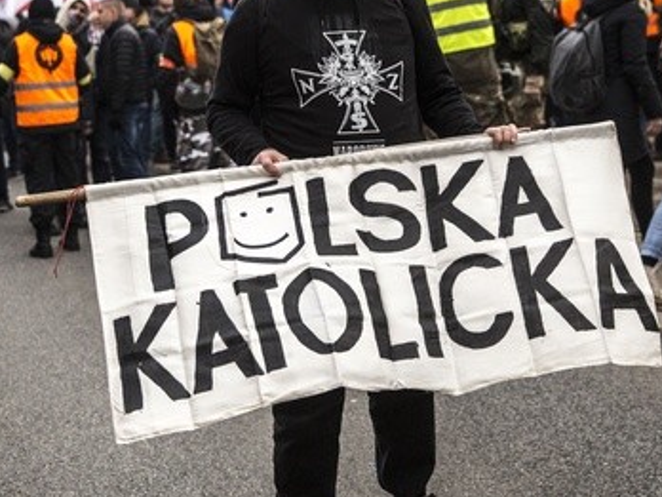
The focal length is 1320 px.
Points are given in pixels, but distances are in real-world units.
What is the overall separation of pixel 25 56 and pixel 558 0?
483 cm

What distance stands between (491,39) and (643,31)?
0.95 metres

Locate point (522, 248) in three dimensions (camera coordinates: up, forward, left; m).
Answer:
(0.00, 3.89, -0.56)

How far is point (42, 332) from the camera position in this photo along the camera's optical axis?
7313mm

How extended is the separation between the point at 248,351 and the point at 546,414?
1.95m

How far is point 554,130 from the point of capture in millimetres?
3953

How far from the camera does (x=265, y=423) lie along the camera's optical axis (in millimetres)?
5344

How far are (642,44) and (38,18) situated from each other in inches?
195

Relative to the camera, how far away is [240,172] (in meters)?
3.72

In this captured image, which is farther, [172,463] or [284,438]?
[172,463]

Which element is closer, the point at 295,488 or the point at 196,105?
the point at 295,488

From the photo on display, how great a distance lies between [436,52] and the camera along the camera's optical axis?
4010 millimetres

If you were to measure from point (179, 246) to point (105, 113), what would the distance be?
26.6ft

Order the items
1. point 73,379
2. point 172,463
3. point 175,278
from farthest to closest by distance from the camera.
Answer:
1. point 73,379
2. point 172,463
3. point 175,278

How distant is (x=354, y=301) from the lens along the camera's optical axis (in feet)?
12.4

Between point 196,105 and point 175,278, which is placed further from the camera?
point 196,105

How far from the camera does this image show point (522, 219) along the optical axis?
12.8ft

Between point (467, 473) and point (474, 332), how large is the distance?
1019 mm

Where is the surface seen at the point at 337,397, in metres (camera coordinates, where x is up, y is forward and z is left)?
(-0.43, 3.83, -0.02)

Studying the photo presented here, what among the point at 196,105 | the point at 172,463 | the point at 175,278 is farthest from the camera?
the point at 196,105

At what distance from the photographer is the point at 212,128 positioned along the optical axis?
3.93 m

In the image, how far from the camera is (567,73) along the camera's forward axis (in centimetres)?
722

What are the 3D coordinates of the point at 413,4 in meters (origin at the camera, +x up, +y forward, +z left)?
(0.73, 3.93, -0.25)
